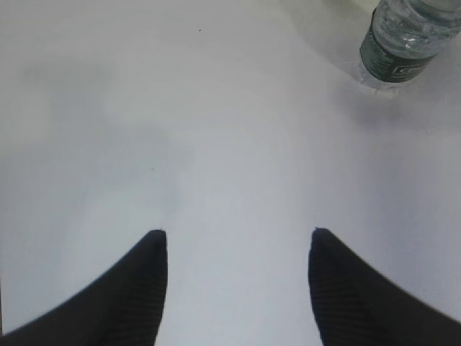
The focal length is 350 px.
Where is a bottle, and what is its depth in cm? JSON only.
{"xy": [408, 30], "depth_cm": 25.0}
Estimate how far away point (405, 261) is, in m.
0.328
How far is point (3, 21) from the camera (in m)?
0.453
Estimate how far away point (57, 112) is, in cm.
42.1
